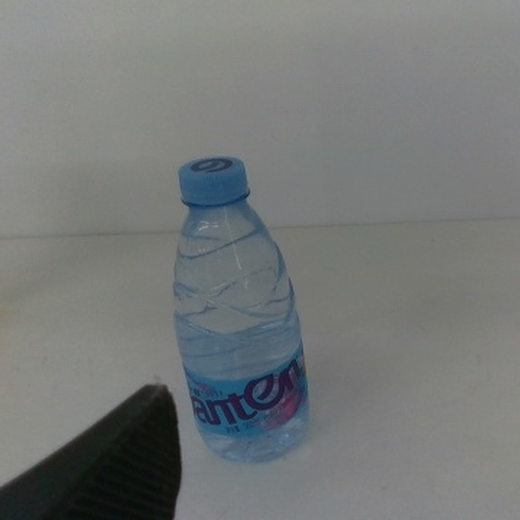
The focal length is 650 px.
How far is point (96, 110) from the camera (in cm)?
61.3
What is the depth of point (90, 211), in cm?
66.4
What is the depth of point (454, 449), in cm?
36.5
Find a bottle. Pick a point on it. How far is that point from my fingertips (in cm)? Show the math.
Where the fingertips would meet: pixel (373, 439), depth ≈ 11.9 cm
Bottle: pixel (237, 324), depth ≈ 32.4 cm
Ahead = object depth − fingertip depth = 32.4 − 11.9 = 20.5 cm
Right of the fingertips ≈ -5.5 cm
Down from the fingertips ≈ -0.2 cm
Straight-line distance = √(ahead² + right² + down²) = √(20.5² + (-5.5)² + (-0.2)²) = 21.2 cm
